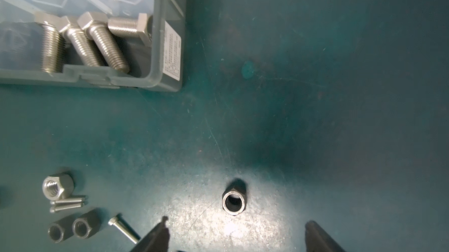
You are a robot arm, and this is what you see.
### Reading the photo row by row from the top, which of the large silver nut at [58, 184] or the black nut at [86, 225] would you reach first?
the large silver nut

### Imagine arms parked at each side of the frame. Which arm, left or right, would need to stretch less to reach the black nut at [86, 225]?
left

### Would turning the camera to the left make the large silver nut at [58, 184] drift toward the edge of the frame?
no

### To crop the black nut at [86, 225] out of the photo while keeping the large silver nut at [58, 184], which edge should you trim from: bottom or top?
bottom

